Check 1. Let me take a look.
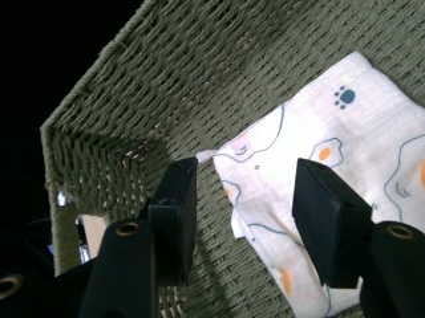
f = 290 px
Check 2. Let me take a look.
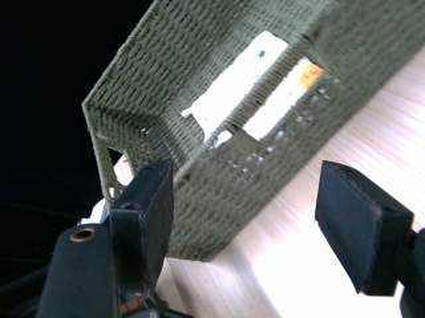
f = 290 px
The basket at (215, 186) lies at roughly 0.258 m from the camera.
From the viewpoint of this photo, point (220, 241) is 0.317 m away.
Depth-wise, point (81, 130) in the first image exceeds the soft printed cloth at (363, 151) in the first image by 0.088 m.
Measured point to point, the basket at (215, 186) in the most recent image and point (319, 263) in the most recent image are 0.116 m apart.
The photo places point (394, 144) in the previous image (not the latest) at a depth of 0.187 m.
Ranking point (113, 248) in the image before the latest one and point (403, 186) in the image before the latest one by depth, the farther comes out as point (403, 186) in the image before the latest one.
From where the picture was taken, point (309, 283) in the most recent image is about 0.255 m away.
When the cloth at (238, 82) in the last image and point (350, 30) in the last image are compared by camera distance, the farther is the cloth at (238, 82) in the last image.
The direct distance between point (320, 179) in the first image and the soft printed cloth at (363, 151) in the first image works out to 0.131 m.
